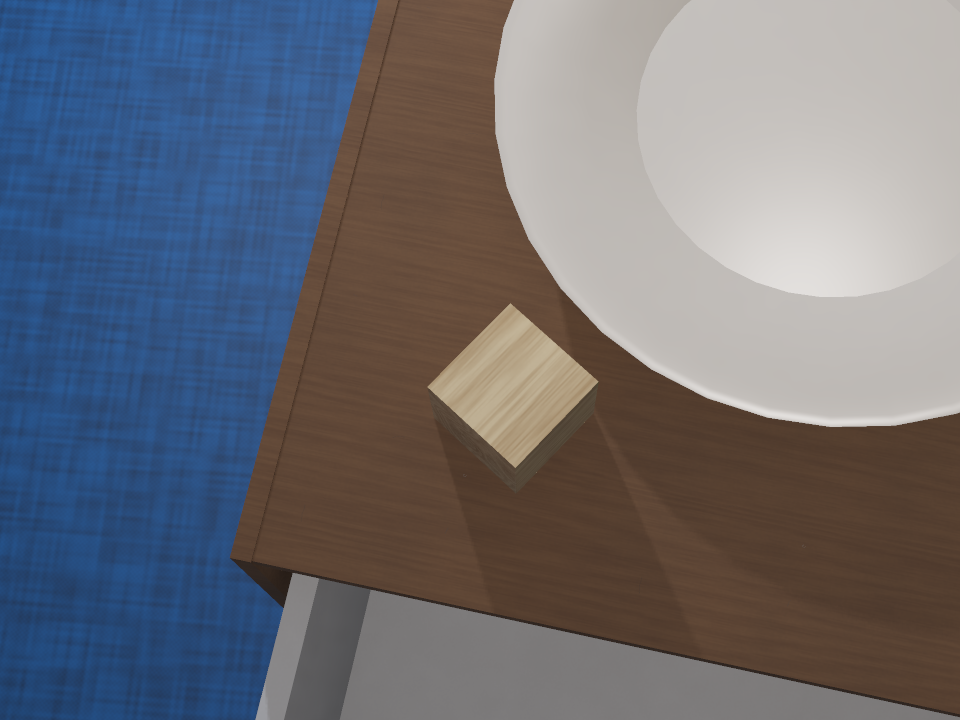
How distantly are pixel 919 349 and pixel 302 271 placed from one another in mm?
433

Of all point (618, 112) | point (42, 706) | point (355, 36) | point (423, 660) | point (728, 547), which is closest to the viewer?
point (728, 547)

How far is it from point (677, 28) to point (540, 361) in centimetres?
12.1

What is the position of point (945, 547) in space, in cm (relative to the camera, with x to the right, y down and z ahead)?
(12.5, 5.0, 42.0)

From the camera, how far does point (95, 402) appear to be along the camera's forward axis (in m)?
0.78

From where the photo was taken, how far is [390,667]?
57.2 cm

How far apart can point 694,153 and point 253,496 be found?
0.520 ft

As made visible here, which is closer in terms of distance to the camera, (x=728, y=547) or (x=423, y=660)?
(x=728, y=547)

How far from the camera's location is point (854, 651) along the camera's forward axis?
41.2 centimetres

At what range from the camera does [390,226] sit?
45.1cm

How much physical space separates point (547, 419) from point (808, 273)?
0.09 metres

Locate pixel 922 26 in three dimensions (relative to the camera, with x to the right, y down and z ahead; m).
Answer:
(0.130, -0.098, 0.460)

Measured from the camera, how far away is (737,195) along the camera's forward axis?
0.45m

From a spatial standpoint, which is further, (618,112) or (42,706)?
(42,706)

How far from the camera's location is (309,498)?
0.43 meters

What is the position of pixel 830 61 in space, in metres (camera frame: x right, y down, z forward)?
(0.102, -0.087, 0.458)

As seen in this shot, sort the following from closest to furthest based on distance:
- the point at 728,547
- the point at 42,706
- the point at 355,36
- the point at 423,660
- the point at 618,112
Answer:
the point at 728,547 < the point at 618,112 < the point at 423,660 < the point at 42,706 < the point at 355,36

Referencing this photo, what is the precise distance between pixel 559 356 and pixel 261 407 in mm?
396

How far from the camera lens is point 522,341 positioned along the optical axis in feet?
1.33

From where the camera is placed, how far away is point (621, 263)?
43.2cm

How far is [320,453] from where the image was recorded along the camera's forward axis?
432mm
